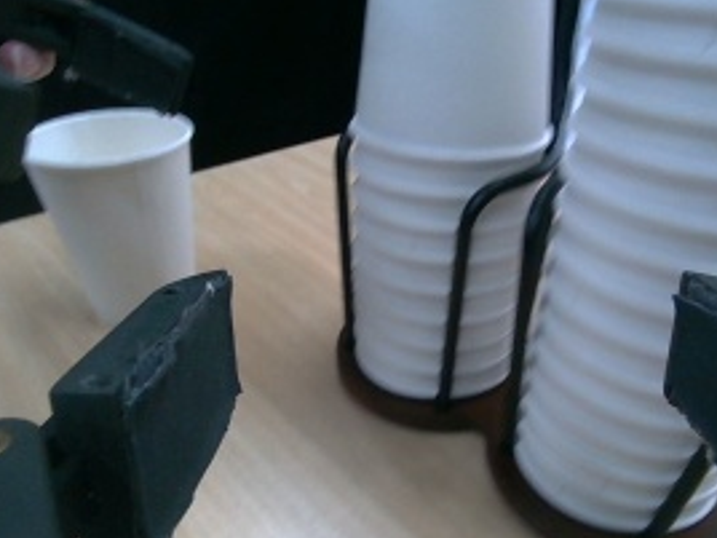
Roughly how much farther back than the point at column 119, row 33 is the point at column 231, row 70 in cm?
approx. 105.6 cm
which one closer to camera, the point at column 234, row 111 or the lone white paper cup at column 113, row 210?
the lone white paper cup at column 113, row 210
Estimate the distance that separates the lone white paper cup at column 113, row 210 and the point at column 453, row 333. [cm]
approx. 18.5 cm
which is nearer, the point at column 453, row 333 or the point at column 557, row 421
the point at column 557, row 421
What's the depth of the point at column 367, row 528 in this frame in cm?
approx. 23.7 cm
Using depth, how far is the point at column 231, row 70 from the point at column 234, row 111 in cm?
approx. 8.5 cm
Less than 30 cm from the camera: is that where the point at column 635, row 73 is? (yes/no)
yes
